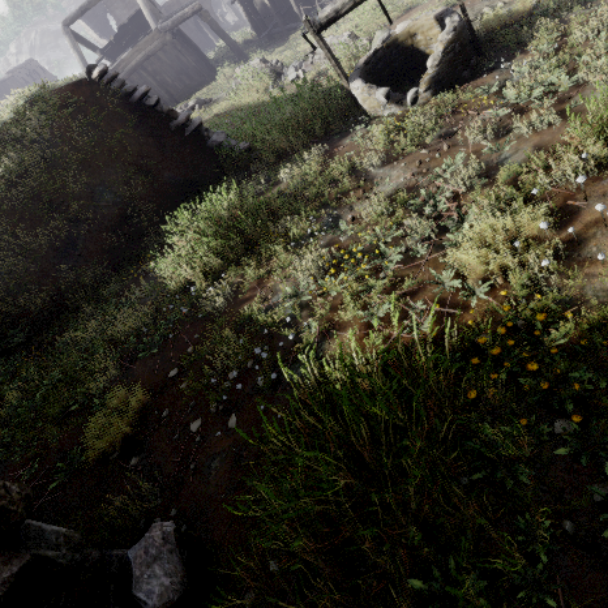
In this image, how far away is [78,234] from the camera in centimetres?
692

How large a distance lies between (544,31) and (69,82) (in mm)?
7858

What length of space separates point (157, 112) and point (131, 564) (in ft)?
23.4

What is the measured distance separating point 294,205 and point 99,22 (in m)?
51.2

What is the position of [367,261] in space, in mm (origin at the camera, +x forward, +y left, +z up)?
(4170, -642, 442)

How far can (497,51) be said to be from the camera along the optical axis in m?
6.19

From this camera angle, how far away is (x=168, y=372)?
445cm

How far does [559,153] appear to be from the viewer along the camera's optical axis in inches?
138

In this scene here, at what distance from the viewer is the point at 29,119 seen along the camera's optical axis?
695 cm

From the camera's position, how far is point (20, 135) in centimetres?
682

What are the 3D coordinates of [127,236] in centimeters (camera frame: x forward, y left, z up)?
(706, 299, 117)

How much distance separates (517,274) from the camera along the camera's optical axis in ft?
9.78

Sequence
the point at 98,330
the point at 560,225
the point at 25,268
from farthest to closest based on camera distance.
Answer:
1. the point at 25,268
2. the point at 98,330
3. the point at 560,225

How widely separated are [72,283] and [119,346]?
93.0 inches

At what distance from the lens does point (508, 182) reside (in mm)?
3767

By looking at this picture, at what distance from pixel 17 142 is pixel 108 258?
2518mm

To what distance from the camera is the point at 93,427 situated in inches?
164

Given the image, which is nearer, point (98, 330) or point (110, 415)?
point (110, 415)

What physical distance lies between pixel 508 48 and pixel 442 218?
4197mm

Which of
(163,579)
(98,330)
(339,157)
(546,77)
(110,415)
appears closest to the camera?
(163,579)

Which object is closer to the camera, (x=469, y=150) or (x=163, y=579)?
(x=163, y=579)

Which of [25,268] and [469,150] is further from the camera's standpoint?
[25,268]

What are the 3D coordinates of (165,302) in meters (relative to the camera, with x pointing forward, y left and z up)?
(5.44, 1.78, 0.05)
